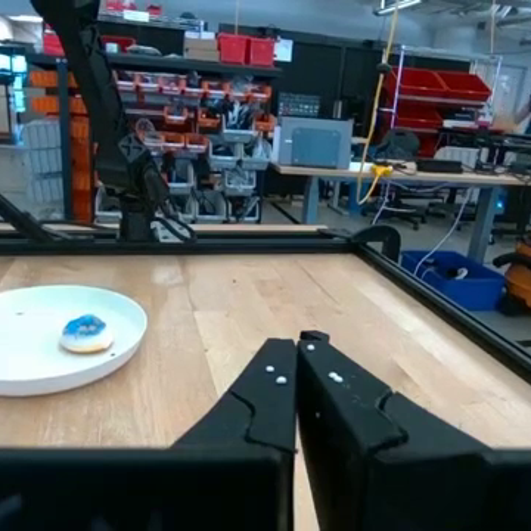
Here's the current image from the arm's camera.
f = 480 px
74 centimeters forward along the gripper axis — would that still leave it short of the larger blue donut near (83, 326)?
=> no
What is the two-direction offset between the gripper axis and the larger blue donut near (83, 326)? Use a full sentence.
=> Move the gripper 16.7 centimeters to the left and 15.8 centimeters down.
